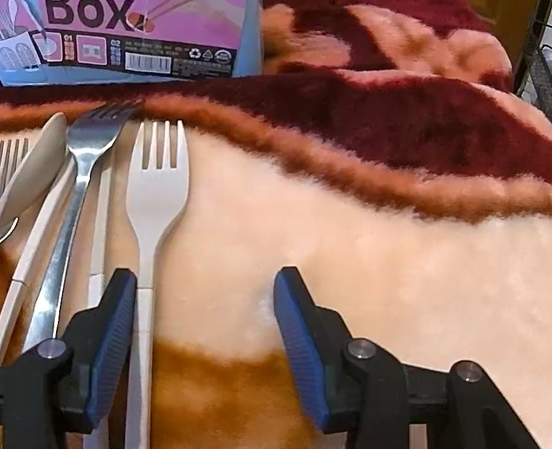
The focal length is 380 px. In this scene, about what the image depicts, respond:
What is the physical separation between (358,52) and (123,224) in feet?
0.60

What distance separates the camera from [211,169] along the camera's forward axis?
155 mm

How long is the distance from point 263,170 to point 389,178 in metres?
0.05

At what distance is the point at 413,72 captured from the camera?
0.20 meters

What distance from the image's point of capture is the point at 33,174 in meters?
0.13

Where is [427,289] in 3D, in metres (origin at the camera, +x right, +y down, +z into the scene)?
(0.055, 0.024, 0.127)

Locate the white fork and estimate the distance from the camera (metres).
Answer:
(154, 198), 0.144 metres

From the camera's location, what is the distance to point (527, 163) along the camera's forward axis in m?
0.16

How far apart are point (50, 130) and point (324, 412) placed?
0.469ft

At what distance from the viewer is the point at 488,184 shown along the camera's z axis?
0.15 m

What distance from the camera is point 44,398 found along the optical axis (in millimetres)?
58

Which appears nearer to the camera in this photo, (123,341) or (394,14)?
(123,341)

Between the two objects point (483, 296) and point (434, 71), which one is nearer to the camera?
point (483, 296)

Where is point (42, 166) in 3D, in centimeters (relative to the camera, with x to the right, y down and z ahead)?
(-9.4, -2.2, 13.2)

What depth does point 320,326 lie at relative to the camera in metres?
0.09

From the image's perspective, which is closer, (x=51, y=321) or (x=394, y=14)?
(x=51, y=321)

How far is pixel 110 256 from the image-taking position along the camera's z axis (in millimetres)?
130

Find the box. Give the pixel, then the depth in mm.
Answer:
(110, 0), 151 mm

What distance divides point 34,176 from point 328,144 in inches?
4.97
